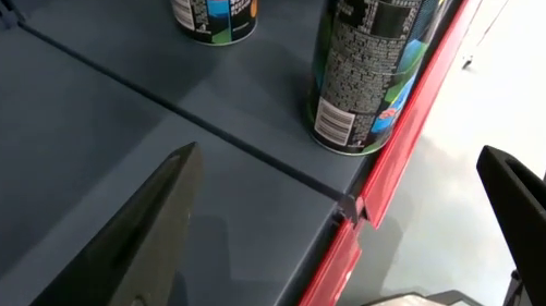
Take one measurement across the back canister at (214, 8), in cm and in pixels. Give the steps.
Physical size ≈ 6.3 cm
Endpoints: (172, 8), (256, 8)
Apparent size = 256 − 172 = 84 px
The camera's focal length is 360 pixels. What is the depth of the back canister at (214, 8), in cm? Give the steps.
Depth = focal length × physical size ÷ apparent size = 360 × 6.3 ÷ 84 = 27.0 cm
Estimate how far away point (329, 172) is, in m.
0.240
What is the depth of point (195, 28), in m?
0.276
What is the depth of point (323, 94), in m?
0.225
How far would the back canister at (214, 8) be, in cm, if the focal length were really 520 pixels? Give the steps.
Depth = focal length × physical size ÷ apparent size = 520 × 6.3 ÷ 84 = 39.0 cm
